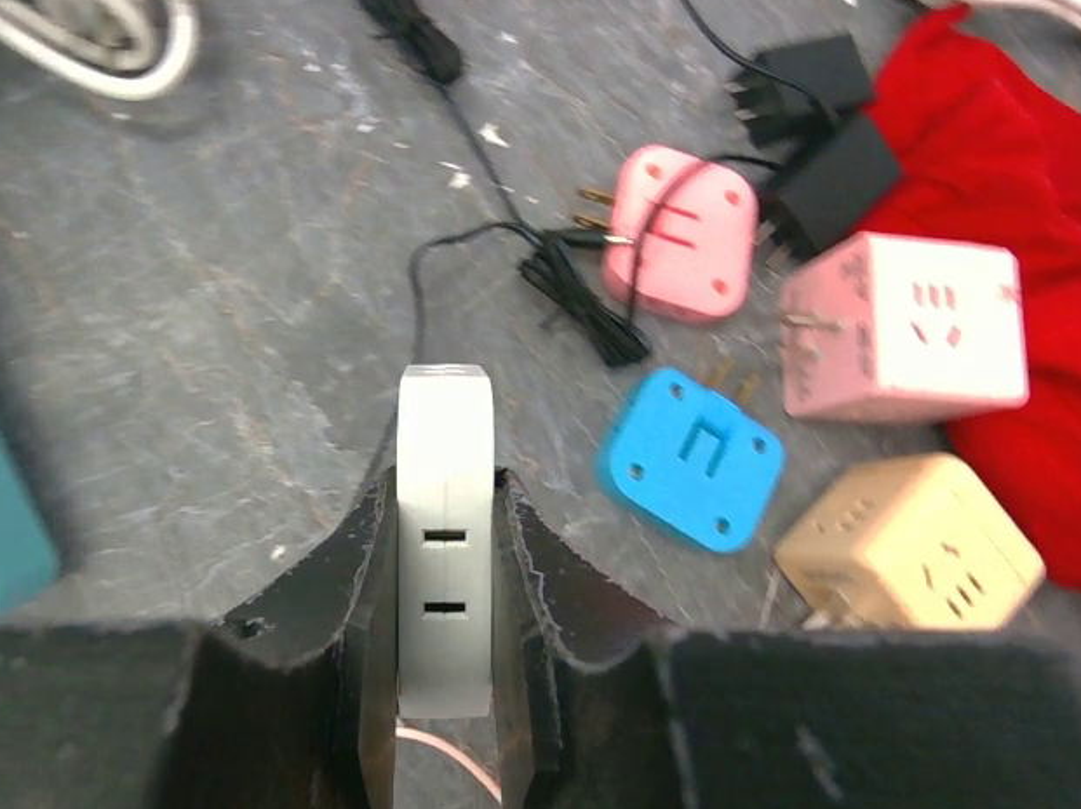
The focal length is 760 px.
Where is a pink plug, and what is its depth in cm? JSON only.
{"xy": [691, 280], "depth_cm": 29.6}
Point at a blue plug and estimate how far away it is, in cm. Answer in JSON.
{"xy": [691, 454], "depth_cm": 28.4}
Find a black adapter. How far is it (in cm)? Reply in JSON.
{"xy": [820, 63], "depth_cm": 31.5}
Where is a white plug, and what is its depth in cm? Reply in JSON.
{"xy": [907, 554], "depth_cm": 25.2}
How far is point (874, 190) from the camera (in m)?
0.301
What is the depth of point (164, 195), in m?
0.273
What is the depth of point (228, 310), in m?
0.271
